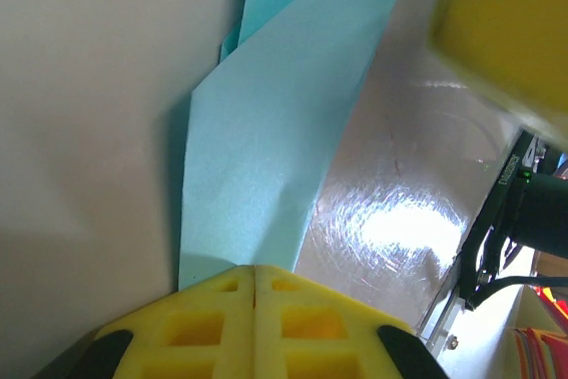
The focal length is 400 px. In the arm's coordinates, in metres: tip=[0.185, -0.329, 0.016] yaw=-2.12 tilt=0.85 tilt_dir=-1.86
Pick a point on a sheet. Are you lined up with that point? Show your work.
Sheet: at (267, 130)
Going straight down, the gripper lands at: (246, 282)
Gap right in the image ≈ 0.007 m
Gap up in the image ≈ 0.037 m
Image right, in the arm's axes = (cos(yaw), sin(yaw)) = (cos(-2.12), sin(-2.12)) = (-0.522, -0.853)
Image up, in the arm's axes = (-sin(yaw), cos(yaw)) = (0.853, -0.522)
Move = gap right × image right + gap up × image up = 0.007 × (-0.522, -0.853) + 0.037 × (0.853, -0.522) = (0.028, -0.025) m
Target = tip + move = (0.185, -0.329) + (0.028, -0.025) = (0.213, -0.354) m
Length of the move = √(0.028² + (-0.025)²) = 0.038 m
Lined up (within 0.02 m)? 0.038 ≥ 0.02, so no
